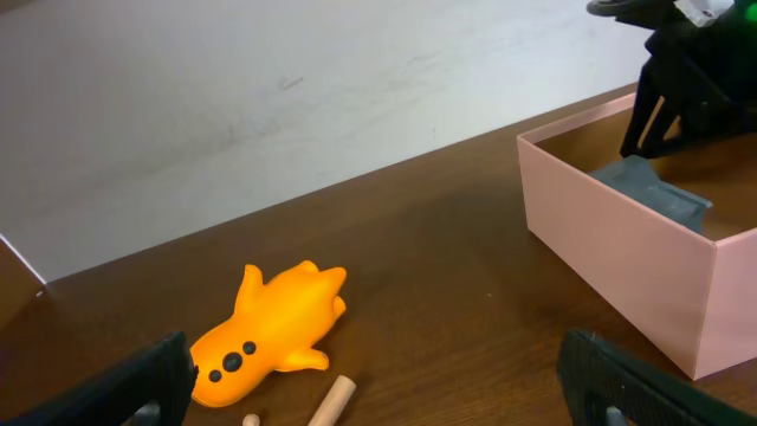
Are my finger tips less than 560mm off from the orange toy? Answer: Yes.
